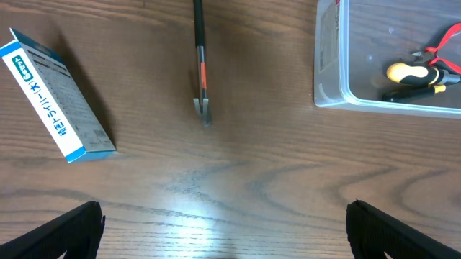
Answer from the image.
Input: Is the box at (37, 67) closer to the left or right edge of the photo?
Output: left
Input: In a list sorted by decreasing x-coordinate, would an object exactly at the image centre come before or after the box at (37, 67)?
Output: before
